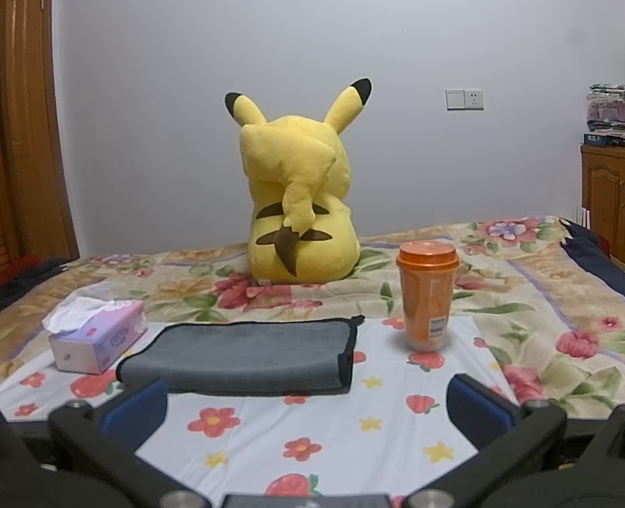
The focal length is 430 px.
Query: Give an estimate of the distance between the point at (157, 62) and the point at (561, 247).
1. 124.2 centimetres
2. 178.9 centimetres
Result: 2
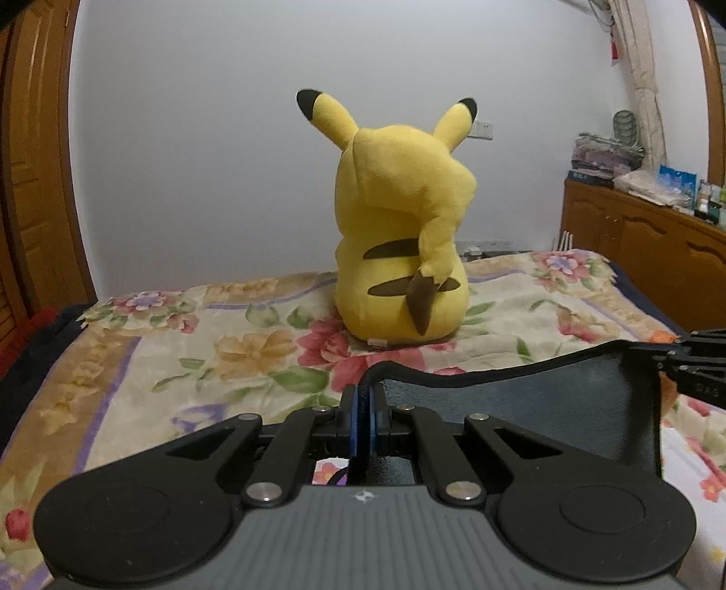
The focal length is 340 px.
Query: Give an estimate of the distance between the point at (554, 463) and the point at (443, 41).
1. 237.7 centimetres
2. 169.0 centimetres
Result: 2
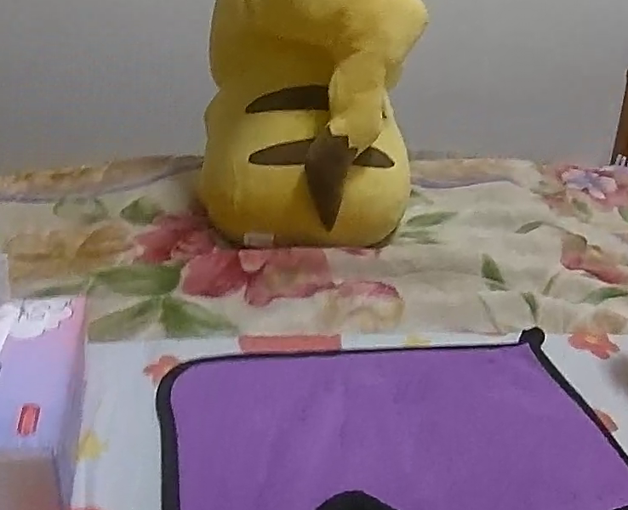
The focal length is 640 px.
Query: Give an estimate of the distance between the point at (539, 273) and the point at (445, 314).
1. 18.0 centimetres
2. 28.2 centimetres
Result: 1
